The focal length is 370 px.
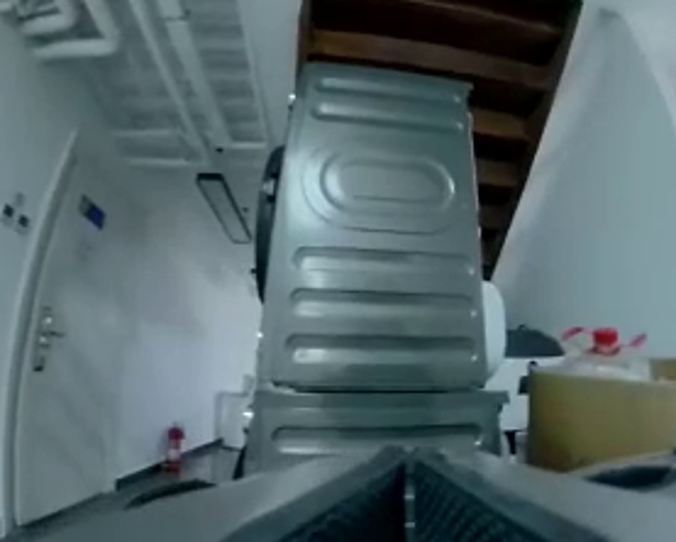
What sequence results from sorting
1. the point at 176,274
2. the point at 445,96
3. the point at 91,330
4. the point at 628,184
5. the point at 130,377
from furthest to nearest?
the point at 176,274 → the point at 130,377 → the point at 91,330 → the point at 628,184 → the point at 445,96

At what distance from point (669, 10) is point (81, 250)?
3211 mm

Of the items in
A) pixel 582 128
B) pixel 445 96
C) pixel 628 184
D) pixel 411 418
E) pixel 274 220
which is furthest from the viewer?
pixel 582 128

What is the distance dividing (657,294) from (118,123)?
2.954m

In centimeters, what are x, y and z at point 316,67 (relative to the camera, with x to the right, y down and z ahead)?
(-7.2, -53.4, 90.9)

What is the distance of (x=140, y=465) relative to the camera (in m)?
2.505

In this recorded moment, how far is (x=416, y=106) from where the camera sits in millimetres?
884

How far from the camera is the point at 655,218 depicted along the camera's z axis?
99.7 cm

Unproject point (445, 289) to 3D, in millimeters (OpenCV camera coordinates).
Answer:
(224, 39, 748)

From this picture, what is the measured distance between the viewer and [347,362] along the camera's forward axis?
70.1cm

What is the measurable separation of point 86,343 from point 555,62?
294.6 centimetres

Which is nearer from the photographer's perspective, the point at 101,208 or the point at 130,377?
the point at 101,208

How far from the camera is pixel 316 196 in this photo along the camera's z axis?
800mm

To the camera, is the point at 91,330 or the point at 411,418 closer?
the point at 411,418

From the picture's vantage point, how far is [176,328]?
126.26 inches

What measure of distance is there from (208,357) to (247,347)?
0.433 meters

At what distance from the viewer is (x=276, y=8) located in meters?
1.375

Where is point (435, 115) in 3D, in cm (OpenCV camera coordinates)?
(24.0, -40.2, 87.9)

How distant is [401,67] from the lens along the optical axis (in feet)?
4.894

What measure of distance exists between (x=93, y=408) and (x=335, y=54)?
7.815ft

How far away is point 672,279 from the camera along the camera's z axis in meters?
0.915

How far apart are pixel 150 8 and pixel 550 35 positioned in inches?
69.58
